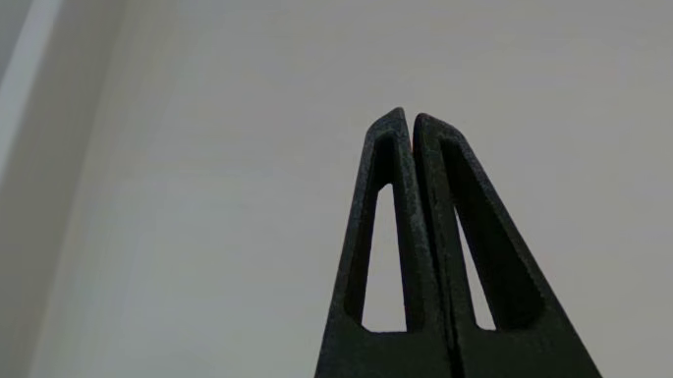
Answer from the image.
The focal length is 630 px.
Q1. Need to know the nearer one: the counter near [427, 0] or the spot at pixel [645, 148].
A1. The spot at pixel [645, 148]

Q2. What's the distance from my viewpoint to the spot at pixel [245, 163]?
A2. 33.0 centimeters

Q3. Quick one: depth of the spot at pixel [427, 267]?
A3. 8.9 centimeters

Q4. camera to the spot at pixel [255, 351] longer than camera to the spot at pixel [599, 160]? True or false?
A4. False

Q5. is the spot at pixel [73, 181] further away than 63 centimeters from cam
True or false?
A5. False

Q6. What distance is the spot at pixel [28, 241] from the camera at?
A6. 27.9 centimeters

